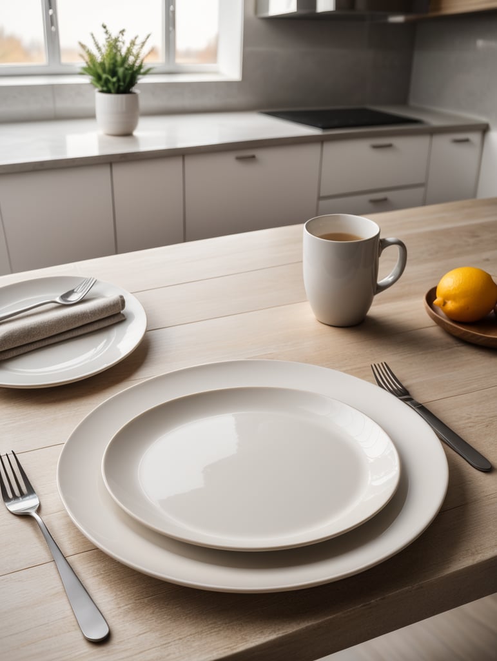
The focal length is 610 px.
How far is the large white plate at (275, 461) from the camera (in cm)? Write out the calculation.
Edges: (56, 475), (447, 475)
Real size ≈ 32.3 cm
Apparent size = 447 − 56 = 391 px
Depth = focal length × real size / apparent size = 610 × 32.3 / 391 = 50.4 cm
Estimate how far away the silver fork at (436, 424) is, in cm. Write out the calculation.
Edges: (372, 365), (486, 473)
Real size ≈ 17.1 cm
Apparent size = √((486 − 372)² + (473 − 365)²) = 157 px
Depth = focal length × real size / apparent size = 610 × 17.1 / 157 = 66.4 cm
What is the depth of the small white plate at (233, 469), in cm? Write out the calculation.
Edges: (102, 469), (401, 469)
Real size ≈ 27.7 cm
Apparent size = 401 − 102 = 299 px
Depth = focal length × real size / apparent size = 610 × 27.7 / 299 = 56.5 cm
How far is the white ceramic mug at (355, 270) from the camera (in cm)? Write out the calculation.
Edges: (347, 214), (347, 327)
Real size ≈ 15.8 cm
Apparent size = 327 − 214 = 113 px
Depth = focal length × real size / apparent size = 610 × 15.8 / 113 = 85.3 cm
